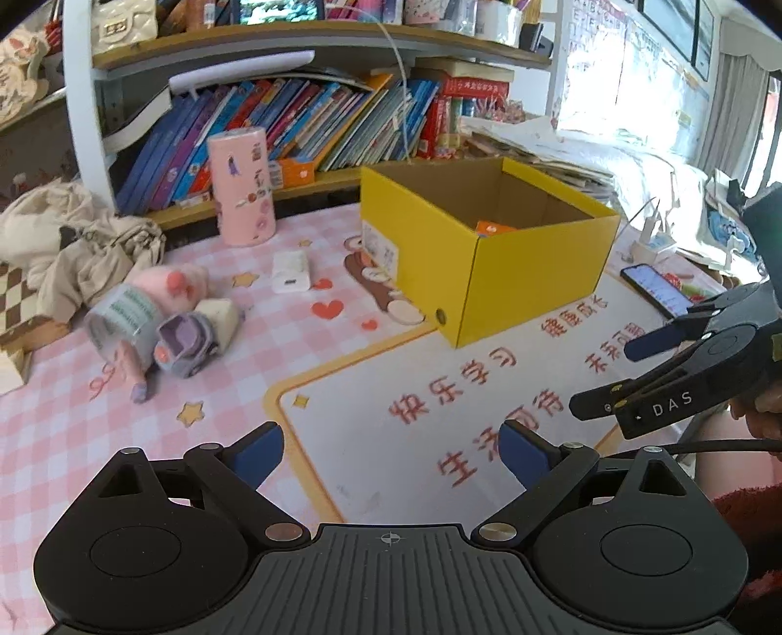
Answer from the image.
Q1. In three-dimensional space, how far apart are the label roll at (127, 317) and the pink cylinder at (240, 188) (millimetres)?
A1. It's about 256 mm.

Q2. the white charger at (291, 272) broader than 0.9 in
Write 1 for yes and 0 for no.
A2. 1

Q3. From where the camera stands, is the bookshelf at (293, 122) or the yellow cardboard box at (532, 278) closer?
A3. the yellow cardboard box

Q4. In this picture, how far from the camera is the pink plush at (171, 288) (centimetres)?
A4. Looks like 29 cm.

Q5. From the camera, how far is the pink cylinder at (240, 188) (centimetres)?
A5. Estimated at 43 cm.

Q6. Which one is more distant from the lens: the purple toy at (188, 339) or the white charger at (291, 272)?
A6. It would be the white charger.

